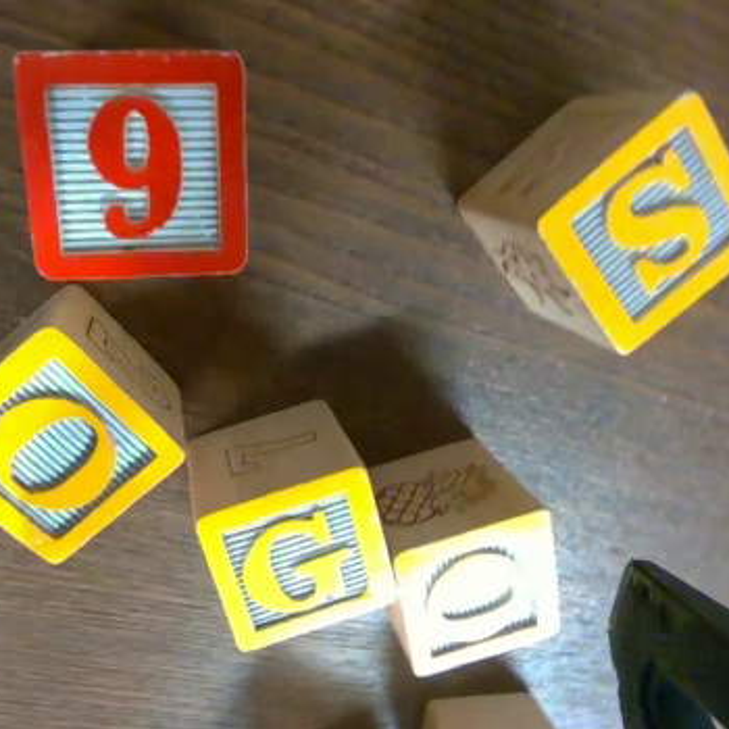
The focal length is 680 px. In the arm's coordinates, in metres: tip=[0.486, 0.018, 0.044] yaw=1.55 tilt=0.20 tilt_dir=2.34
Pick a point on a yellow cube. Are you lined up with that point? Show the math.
Yellow cube: at (282, 492)
Going straight down, the gripper lands at: (244, 537)
Gap right in the image ≈ 0.007 m
Gap up in the image ≈ 0.008 m
Image right, in the arm's axes = (cos(yaw), sin(yaw)) = (cos(1.55), sin(1.55)) = (0.021, 1.000)
Image up, in the arm's axes = (-sin(yaw), cos(yaw)) = (-1.000, 0.021)
Move = gap right · image right + gap up · image up = 0.007 · (0.021, 1.000) + 0.008 · (-1.000, 0.021) = (-0.008, 0.007) m
Goal = tip + move = (0.486, 0.018) + (-0.008, 0.007) = (0.478, 0.025) m
Length of the move = √((-0.008)² + 0.007²) = 0.011 m
Lined up (within 0.02 m)? 0.011 < 0.02, so yes
